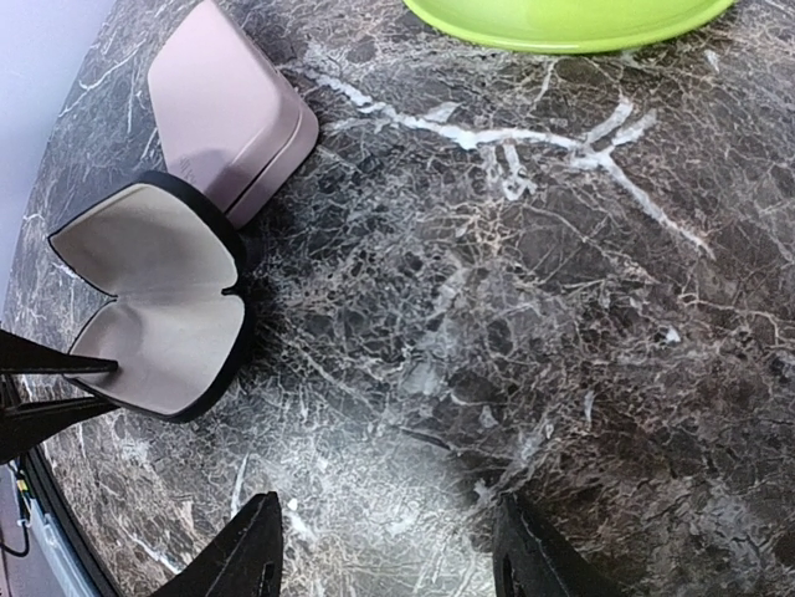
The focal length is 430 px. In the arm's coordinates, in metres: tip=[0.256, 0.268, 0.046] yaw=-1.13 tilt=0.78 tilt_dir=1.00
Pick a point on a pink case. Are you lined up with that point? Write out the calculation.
Pink case: pixel (236, 127)
Spot straight below the gripper: (444, 482)
Offset right in the image ≈ -0.071 m
Offset up in the image ≈ 0.132 m
Image right, in the arm's axes = (cos(yaw), sin(yaw)) = (cos(-1.13), sin(-1.13)) = (0.427, -0.904)
Image up, in the arm's axes = (-sin(yaw), cos(yaw)) = (0.904, 0.427)
Move = offset right · image right + offset up · image up = -0.071 · (0.427, -0.904) + 0.132 · (0.904, 0.427) = (0.089, 0.121) m
New position = tip + move = (0.256, 0.268) + (0.089, 0.121) = (0.345, 0.389) m
Distance to move = √(0.089² + 0.121²) = 0.150 m
Lined up (within 0.02 m)? 0.150 ≥ 0.02, so no
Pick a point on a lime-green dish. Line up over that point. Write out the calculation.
Lime-green dish: pixel (526, 25)
Spot straight below the gripper: (444, 482)
Offset right in the image ≈ 0.043 m
Offset up in the image ≈ 0.153 m
Image right, in the arm's axes = (cos(yaw), sin(yaw)) = (cos(-1.13), sin(-1.13)) = (0.427, -0.904)
Image up, in the arm's axes = (-sin(yaw), cos(yaw)) = (0.904, 0.427)
Move = offset right · image right + offset up · image up = 0.043 · (0.427, -0.904) + 0.153 · (0.904, 0.427) = (0.157, 0.026) m
New position = tip + move = (0.256, 0.268) + (0.157, 0.026) = (0.413, 0.294) m
Distance to move = √(0.157² + 0.026²) = 0.159 m
Lined up already (within 0.02 m)? 0.159 ≥ 0.02, so no
